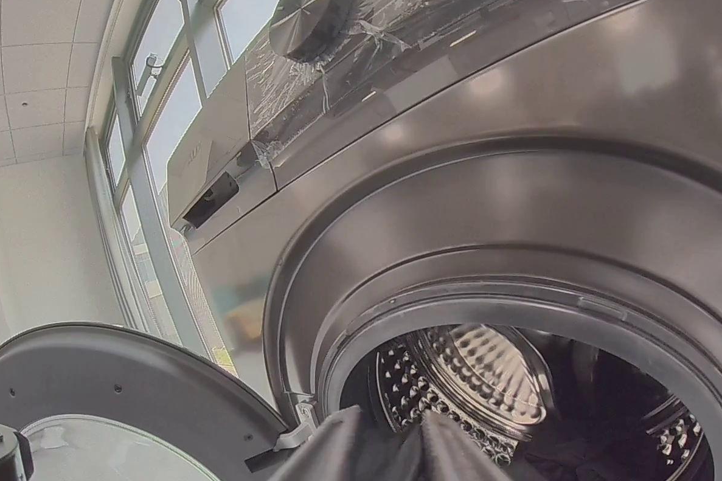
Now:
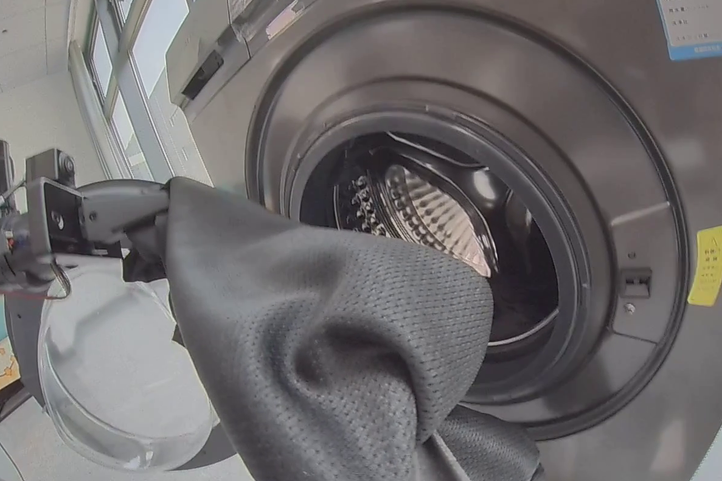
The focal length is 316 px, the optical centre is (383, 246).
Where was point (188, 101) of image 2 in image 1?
[191, 228]
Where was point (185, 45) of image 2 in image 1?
[192, 156]
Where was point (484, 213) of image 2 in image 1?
[543, 355]
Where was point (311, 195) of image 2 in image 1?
[355, 374]
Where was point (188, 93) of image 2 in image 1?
[191, 218]
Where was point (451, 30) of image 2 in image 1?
[627, 183]
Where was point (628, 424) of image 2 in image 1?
out of view
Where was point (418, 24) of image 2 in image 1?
[571, 167]
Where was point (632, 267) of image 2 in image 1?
out of view
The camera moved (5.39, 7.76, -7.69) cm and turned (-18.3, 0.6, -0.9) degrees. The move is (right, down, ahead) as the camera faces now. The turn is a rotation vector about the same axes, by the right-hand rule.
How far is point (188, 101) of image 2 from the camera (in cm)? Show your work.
In image 1: (191, 228)
Lens distortion: too large to triangulate
Depth ≈ 36.6 cm
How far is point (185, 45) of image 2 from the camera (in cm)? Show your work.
In image 1: (192, 156)
Lens distortion: too large to triangulate
Depth ≈ 31.6 cm
